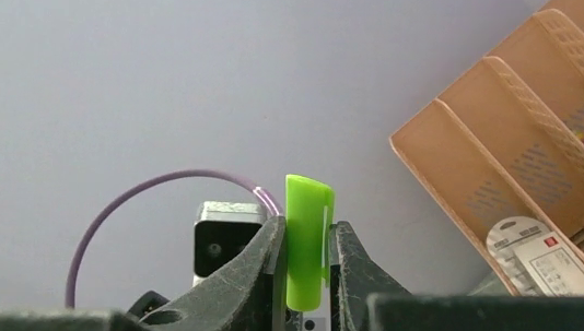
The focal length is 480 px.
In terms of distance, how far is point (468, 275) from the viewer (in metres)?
0.736

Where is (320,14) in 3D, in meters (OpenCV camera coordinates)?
(0.045, -0.228, 0.720)

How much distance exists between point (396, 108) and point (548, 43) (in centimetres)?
23.1

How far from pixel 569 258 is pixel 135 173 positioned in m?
0.597

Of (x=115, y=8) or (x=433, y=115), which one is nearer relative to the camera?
(x=433, y=115)

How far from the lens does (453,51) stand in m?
0.721

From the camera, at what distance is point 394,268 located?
737 mm

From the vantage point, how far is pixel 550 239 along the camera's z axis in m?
0.526

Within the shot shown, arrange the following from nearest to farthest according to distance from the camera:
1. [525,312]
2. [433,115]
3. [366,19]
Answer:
[525,312] < [433,115] < [366,19]

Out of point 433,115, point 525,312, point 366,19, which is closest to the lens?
point 525,312

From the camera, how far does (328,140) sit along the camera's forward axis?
729mm

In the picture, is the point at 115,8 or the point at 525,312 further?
the point at 115,8

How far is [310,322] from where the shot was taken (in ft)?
0.874

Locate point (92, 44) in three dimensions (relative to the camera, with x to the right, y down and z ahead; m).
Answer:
(-0.292, -0.178, 0.724)

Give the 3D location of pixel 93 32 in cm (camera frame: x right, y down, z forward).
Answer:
(-29.0, -19.6, 72.3)

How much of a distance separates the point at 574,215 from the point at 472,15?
33.6 centimetres

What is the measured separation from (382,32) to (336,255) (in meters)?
0.665

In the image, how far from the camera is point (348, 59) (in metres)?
0.723

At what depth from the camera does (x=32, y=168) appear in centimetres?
73.4

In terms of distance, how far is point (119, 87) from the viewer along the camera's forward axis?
0.727m

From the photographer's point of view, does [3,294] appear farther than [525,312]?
Yes

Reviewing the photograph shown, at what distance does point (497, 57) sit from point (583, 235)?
267 mm

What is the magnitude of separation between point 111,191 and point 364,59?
433mm
